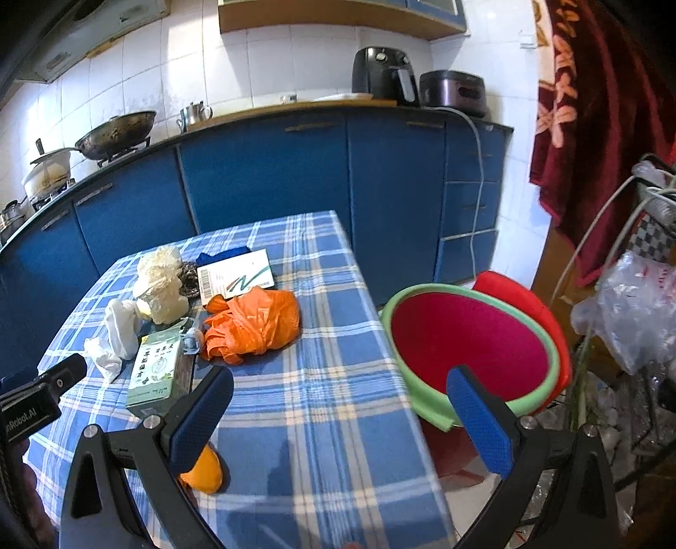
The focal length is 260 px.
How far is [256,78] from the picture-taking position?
0.803 meters

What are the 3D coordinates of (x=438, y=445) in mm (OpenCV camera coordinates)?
(119, 181, 253)

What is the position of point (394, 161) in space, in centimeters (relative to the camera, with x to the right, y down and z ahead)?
(17.9, -42.3, 74.0)

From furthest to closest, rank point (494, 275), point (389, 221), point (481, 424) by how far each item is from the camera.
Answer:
point (389, 221) → point (494, 275) → point (481, 424)

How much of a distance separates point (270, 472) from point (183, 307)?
21.7 cm

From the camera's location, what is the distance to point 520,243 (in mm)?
986

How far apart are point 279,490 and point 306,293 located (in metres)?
0.210

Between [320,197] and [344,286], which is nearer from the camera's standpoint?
[344,286]

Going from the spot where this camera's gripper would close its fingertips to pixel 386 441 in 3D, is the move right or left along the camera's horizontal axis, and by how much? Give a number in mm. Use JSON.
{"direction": "right", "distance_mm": 31}

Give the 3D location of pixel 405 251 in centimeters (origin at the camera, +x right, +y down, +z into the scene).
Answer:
(25.7, -15.7, 96.2)

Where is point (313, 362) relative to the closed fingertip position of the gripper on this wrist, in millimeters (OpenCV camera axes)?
(-22, 23, 85)

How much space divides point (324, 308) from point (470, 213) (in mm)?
988

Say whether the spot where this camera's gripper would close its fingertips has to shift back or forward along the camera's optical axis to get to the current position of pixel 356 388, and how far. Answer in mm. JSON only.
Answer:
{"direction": "forward", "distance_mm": 62}

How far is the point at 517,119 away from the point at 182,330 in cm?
131.8

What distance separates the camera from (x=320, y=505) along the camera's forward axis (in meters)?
0.120

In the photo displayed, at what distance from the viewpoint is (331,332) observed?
9.59 inches

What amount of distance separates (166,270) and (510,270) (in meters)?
1.364

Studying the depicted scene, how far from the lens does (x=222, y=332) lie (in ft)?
0.681

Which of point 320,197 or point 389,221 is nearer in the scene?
point 320,197

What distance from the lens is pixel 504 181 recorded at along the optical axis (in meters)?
0.943

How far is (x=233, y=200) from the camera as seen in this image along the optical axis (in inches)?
25.05

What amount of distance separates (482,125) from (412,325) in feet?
3.001

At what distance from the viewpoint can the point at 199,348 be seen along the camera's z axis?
0.204 meters

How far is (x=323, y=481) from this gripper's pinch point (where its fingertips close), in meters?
0.085

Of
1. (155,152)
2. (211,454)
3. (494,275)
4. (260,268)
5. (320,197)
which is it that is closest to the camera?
(211,454)

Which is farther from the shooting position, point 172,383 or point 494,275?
point 494,275

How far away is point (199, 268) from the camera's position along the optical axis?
0.281m
